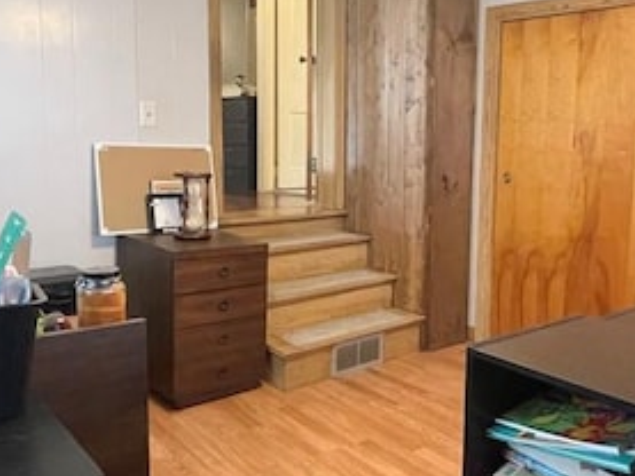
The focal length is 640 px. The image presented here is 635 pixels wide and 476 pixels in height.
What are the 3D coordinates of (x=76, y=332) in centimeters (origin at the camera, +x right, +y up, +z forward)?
(-46, -18, 134)

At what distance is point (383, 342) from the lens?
11.3ft

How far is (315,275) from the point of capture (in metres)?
3.71

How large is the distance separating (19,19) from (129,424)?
2.23m

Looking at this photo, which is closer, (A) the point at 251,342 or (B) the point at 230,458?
(B) the point at 230,458

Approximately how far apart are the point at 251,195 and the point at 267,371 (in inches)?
86.9

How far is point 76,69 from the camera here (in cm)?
311

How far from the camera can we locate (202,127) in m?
3.49

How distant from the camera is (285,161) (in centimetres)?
531

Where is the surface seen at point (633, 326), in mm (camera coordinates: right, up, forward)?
(597, -165, 1139)

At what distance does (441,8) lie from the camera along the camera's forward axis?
10.9 feet

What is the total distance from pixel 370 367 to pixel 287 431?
790 millimetres

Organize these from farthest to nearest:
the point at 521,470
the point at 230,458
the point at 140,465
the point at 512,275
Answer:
the point at 512,275
the point at 230,458
the point at 140,465
the point at 521,470

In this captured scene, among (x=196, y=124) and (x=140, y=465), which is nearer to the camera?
(x=140, y=465)

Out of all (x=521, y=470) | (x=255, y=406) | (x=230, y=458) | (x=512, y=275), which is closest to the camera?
(x=521, y=470)

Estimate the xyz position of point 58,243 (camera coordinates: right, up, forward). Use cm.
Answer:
(-118, -2, 321)

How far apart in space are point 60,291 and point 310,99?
83.5 inches

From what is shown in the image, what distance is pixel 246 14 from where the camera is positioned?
5.73 meters

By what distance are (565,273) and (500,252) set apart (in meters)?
0.44

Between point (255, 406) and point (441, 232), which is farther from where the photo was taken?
point (441, 232)

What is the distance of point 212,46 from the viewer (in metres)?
3.45

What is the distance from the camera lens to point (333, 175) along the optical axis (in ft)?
13.5

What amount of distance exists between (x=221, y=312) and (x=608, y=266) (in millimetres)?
1862
